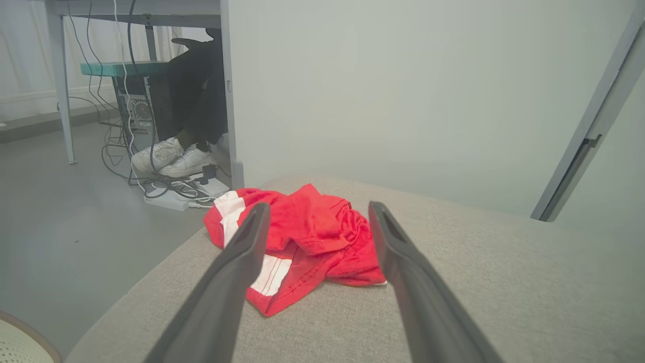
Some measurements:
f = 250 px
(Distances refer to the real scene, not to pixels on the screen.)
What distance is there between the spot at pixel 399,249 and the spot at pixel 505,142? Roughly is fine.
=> About 632 mm
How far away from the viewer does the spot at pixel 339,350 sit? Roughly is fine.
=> About 208 mm
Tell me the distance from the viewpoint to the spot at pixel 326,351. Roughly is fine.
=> About 207 mm
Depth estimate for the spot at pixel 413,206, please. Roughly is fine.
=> About 435 mm
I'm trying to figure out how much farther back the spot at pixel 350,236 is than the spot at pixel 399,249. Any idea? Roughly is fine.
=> About 205 mm
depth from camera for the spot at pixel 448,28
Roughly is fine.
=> About 495 mm
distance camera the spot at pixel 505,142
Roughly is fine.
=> About 555 mm
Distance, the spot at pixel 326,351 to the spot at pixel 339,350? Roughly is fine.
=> About 11 mm
